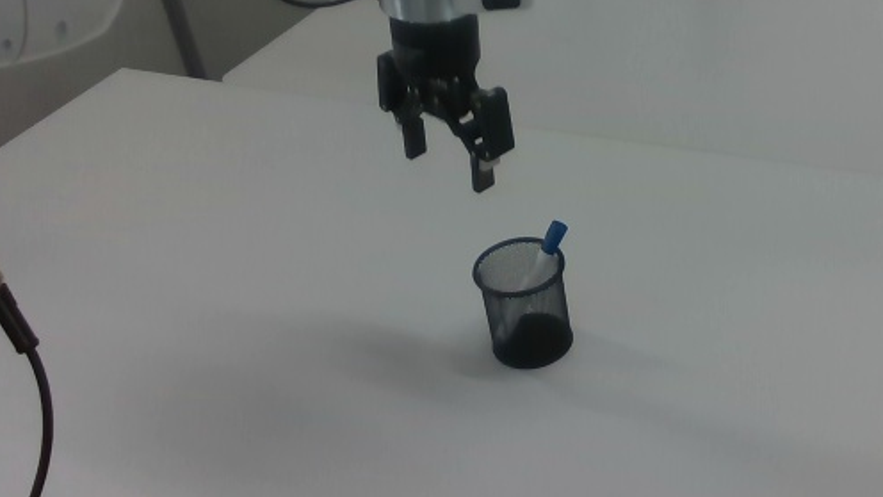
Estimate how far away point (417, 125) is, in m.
1.008
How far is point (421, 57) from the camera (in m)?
0.894
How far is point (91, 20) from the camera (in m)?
0.623
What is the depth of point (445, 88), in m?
0.926
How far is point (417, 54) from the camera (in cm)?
89.4
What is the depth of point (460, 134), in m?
0.931
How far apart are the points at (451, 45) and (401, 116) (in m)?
0.125
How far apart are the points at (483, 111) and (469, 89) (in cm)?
3.0
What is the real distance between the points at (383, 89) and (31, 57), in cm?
40.4
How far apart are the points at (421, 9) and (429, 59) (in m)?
0.048
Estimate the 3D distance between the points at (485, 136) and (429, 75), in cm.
6.9
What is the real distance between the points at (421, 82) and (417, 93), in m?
0.011
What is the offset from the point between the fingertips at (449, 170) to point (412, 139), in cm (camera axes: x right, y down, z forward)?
-3.6, -2.8, 1.2
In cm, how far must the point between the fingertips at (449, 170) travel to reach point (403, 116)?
6.5
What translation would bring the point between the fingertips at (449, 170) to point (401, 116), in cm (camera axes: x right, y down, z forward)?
-4.4, -4.9, -0.6
